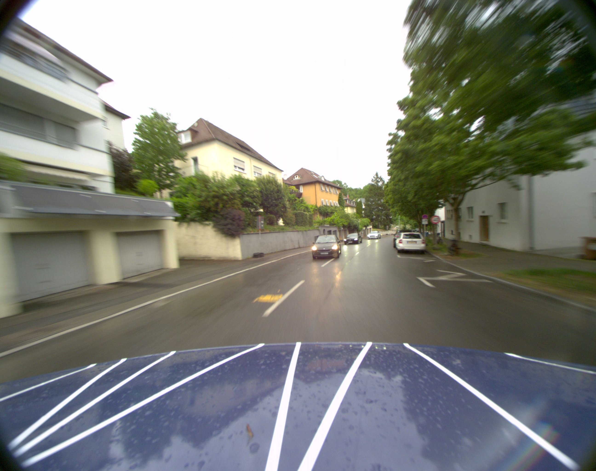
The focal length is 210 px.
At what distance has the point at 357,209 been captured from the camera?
66.0m

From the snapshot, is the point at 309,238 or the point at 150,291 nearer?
the point at 150,291

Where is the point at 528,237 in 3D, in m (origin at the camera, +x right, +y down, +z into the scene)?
(12.69, -0.04, 11.56)

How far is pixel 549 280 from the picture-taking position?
19.3 ft

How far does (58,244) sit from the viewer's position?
22.8 feet

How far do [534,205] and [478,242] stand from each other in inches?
296

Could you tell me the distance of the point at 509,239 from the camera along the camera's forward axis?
13016mm

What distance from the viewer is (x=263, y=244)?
16.5 meters

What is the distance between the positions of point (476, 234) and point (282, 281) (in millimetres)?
19611

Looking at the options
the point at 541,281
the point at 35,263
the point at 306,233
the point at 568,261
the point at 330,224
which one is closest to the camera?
the point at 541,281

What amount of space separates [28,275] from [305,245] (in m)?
20.3

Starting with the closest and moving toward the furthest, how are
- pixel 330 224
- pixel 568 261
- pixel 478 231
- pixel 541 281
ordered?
1. pixel 541 281
2. pixel 568 261
3. pixel 478 231
4. pixel 330 224

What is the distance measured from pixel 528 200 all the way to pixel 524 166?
17.2 feet

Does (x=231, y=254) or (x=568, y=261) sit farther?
(x=231, y=254)

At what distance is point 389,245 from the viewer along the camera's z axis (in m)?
21.9

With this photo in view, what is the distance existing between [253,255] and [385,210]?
228ft

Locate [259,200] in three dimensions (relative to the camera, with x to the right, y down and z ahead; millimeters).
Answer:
(-3223, -3011, 17035)

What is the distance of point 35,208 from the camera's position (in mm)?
5835

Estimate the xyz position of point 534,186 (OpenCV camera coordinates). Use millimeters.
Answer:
(12685, -2784, 11285)

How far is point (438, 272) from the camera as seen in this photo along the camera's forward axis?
8109 mm

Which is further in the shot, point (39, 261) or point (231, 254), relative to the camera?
point (231, 254)

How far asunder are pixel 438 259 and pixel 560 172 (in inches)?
236

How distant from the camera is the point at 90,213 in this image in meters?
6.98
